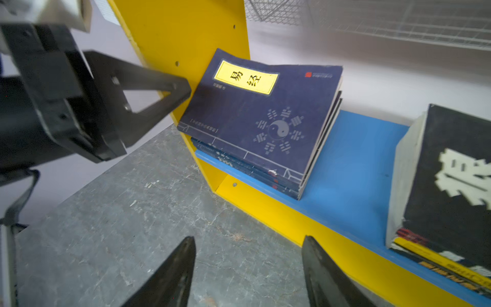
What is the direct line distance between the top navy book located at x=258, y=110 and the yellow label located at x=256, y=81? Use inches. Number only. 1.7
how wide the yellow label located at x=256, y=81 is? Use inches. Number only. 1.2
how big is the yellow label located at x=256, y=81 lengthwise
Use inches. Number only. 3.5
what depth is the top navy book at
Use inches. Number only. 9.1
the top navy book, width
Use inches. Number only. 7.2
